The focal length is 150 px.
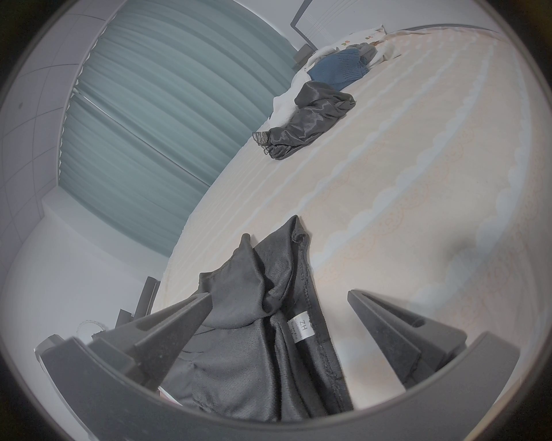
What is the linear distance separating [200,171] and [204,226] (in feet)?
4.268

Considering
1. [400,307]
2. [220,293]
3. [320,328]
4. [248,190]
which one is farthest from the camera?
[248,190]

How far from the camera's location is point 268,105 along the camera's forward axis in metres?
1.292

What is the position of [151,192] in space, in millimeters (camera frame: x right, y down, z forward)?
(-1588, -357, 1554)

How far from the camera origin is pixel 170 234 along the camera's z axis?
78.11 inches

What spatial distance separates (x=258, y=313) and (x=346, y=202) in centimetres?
13.2

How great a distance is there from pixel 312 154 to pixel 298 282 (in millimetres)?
200

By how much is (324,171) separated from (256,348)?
0.700 ft

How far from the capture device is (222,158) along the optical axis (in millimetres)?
1532

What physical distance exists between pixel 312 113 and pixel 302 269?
26.1 cm

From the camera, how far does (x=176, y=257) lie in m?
0.775

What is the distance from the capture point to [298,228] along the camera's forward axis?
158 millimetres

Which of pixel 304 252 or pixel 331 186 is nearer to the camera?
pixel 304 252

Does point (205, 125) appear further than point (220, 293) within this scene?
Yes

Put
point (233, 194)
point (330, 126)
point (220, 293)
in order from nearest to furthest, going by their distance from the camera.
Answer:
point (220, 293) < point (330, 126) < point (233, 194)

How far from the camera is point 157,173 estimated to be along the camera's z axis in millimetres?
1450

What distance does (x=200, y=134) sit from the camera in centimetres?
133.2

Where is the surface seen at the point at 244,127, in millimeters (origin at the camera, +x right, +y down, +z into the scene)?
(-321, -974, 1379)

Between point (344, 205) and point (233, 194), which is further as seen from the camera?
point (233, 194)

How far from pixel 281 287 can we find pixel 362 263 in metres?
0.073

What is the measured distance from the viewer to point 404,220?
8.7cm

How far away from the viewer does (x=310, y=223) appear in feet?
0.520

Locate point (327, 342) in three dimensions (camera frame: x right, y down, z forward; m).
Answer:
(0.035, 0.084, 0.081)
